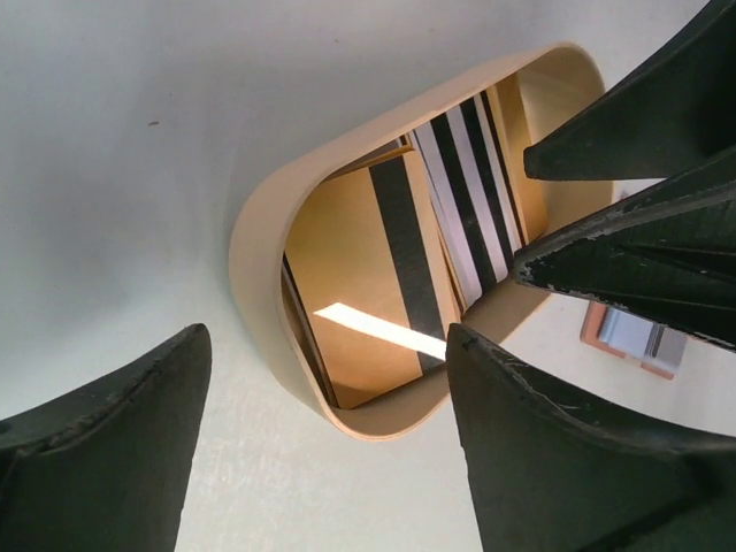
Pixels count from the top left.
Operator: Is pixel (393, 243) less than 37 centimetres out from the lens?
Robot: Yes
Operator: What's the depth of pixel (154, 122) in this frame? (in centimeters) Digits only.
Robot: 15
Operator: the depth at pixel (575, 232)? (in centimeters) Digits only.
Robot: 16
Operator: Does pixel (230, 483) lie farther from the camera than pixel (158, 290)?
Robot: Yes
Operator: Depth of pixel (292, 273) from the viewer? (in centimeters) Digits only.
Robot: 16
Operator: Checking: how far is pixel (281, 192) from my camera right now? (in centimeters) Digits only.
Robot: 15
